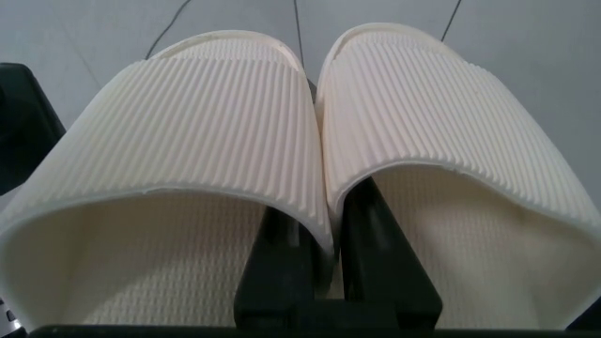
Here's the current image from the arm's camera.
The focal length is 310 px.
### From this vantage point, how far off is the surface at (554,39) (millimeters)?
237

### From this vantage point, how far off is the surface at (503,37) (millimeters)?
269

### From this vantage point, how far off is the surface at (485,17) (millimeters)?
273

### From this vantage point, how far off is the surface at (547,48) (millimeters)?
245

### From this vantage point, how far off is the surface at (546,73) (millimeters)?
255

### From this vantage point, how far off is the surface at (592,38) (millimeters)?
218

